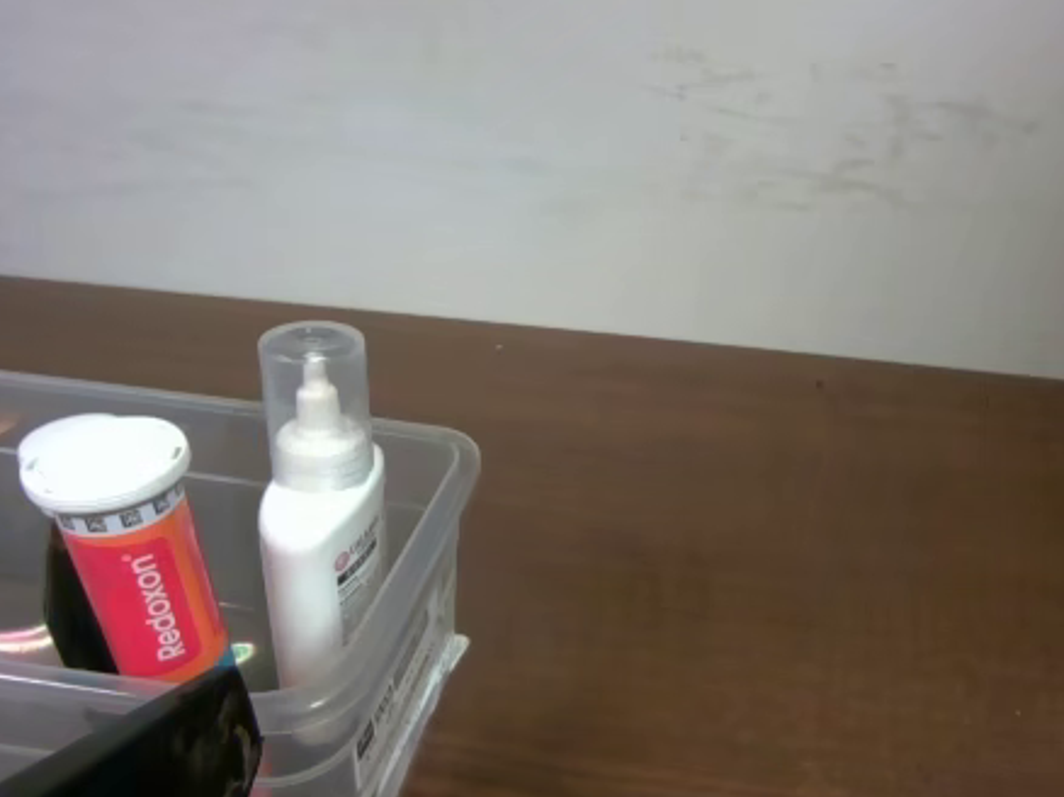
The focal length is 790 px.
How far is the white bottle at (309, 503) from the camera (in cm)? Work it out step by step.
Physical size ~ 3.6 cm
Opposite edges: (261, 506), (382, 501)
Size in pixels = sqrt((382 - 261)**2 + (506 - 501)**2) = 121 px
Distance = focal length * physical size / size in pixels = 790 * 3.6 / 121 = 23.5 cm
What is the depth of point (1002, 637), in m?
0.360
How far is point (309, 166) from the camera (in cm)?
56.9
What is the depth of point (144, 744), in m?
0.071
